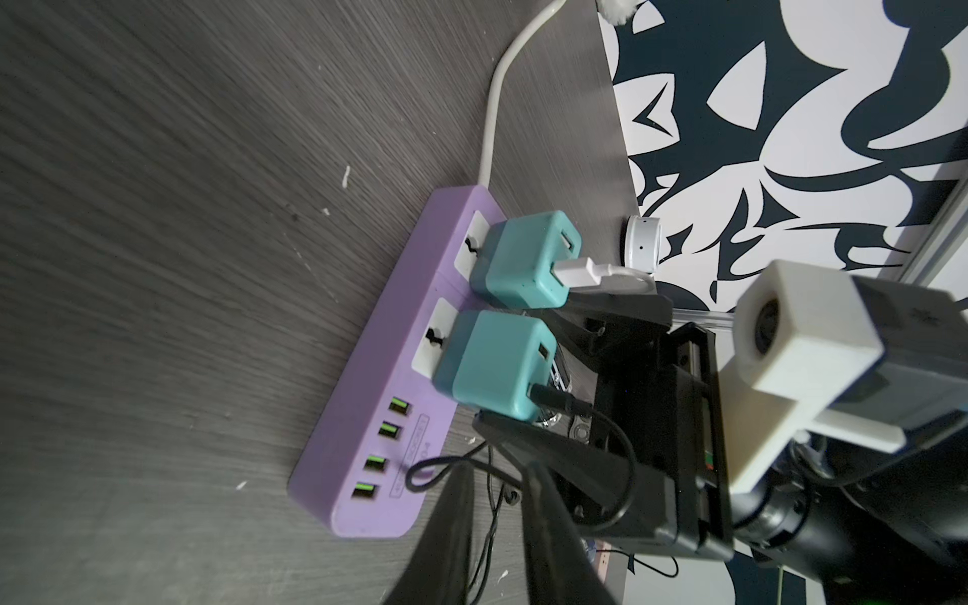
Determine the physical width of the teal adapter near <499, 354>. 49 millimeters
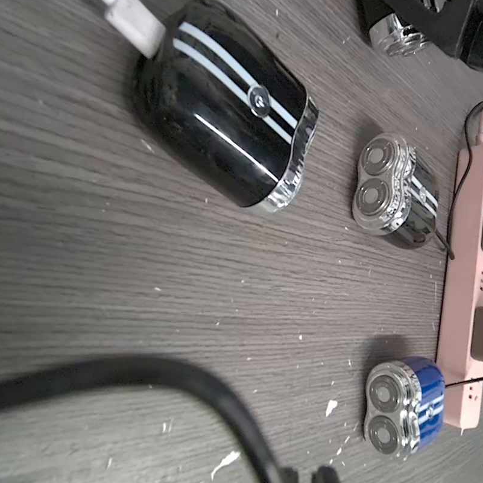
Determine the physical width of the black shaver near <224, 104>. 64 millimeters
